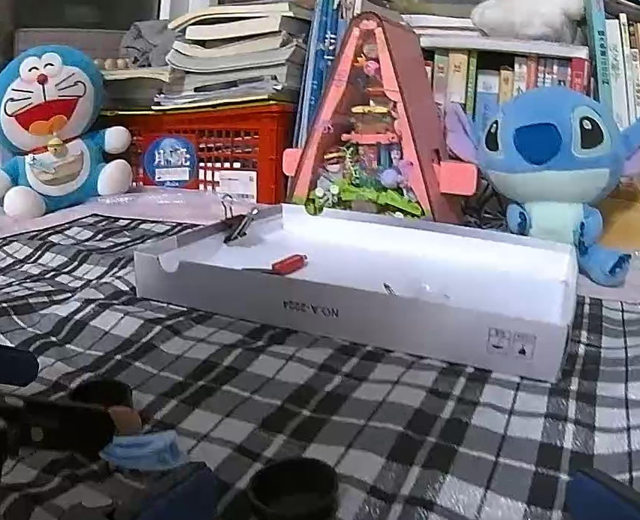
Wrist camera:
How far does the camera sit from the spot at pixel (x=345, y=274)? 17.9 inches.
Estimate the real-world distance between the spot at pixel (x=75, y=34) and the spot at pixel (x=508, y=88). 26.7 inches.
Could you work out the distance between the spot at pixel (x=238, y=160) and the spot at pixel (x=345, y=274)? 13.8 inches.
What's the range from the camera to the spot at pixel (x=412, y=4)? 35.9 inches.
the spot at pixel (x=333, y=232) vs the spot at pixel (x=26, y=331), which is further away The spot at pixel (x=333, y=232).
